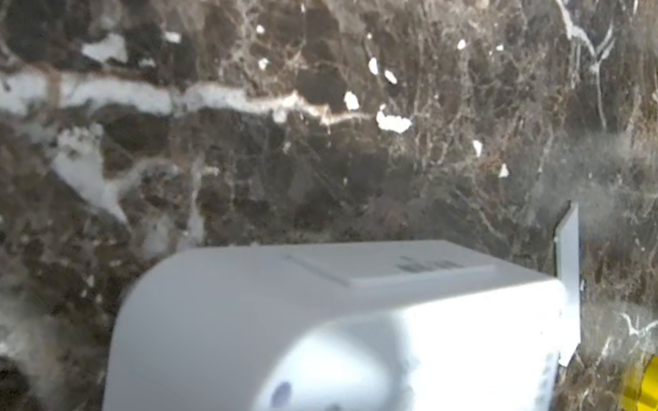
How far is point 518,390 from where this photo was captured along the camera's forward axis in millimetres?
156

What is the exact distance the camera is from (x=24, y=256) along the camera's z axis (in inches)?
3.67

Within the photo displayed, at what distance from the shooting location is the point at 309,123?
14.3 centimetres

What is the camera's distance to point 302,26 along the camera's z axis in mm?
134

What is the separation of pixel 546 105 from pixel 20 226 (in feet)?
0.764

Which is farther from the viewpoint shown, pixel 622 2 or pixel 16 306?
pixel 622 2

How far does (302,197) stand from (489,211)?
0.114 m

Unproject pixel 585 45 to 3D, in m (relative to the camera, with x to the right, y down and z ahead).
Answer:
(0.126, -0.076, 0.280)

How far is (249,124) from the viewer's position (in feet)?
0.419

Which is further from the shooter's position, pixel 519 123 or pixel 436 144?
pixel 519 123

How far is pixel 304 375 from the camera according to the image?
0.085 meters

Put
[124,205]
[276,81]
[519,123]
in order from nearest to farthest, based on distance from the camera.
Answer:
[124,205] < [276,81] < [519,123]

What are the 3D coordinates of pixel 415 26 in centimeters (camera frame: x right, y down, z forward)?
(2.6, -5.3, 17.0)

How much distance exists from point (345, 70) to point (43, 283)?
0.306 ft

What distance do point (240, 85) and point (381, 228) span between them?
0.074 meters

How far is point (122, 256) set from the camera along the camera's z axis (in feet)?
0.357

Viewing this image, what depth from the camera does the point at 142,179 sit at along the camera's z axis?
0.109 meters
